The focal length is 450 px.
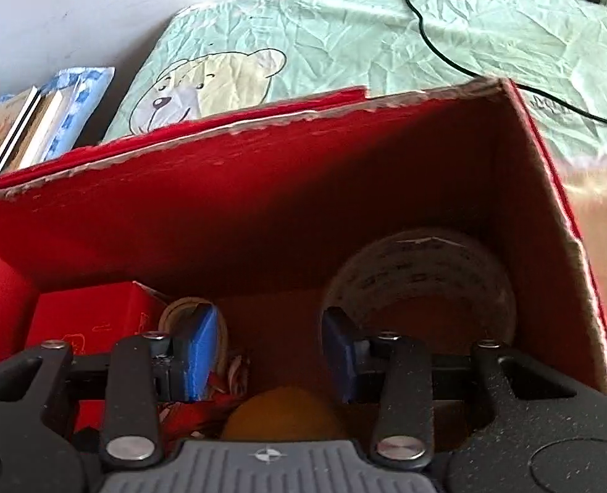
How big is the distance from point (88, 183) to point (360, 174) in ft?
0.380

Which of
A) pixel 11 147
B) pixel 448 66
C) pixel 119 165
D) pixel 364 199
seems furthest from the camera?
pixel 11 147

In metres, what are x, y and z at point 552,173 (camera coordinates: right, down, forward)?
(0.071, -0.019, 0.116)

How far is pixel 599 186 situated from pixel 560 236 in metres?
0.182

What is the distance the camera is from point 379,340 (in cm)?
10.2

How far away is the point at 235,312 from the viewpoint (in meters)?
0.265

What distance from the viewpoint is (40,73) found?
2.020 ft

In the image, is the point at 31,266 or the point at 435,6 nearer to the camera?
the point at 31,266

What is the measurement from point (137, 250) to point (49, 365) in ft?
0.523

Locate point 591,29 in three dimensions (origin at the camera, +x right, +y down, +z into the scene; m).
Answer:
(0.261, -0.182, 0.317)

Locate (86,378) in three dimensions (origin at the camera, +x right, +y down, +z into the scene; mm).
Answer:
(-43, 28, 83)

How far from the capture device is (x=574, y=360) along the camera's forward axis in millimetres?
105

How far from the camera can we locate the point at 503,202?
16.8 cm

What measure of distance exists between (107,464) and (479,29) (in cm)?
41.3

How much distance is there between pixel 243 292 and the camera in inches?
10.46

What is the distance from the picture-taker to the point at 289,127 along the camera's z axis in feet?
0.523

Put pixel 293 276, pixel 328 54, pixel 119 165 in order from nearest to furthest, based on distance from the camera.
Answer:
1. pixel 119 165
2. pixel 293 276
3. pixel 328 54

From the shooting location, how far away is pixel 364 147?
16.8 centimetres

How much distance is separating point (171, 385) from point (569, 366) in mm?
104

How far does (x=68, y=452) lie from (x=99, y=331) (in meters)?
0.190

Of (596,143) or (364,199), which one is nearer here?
(364,199)

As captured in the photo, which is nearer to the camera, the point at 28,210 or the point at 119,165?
the point at 119,165

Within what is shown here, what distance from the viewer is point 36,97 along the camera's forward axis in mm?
477
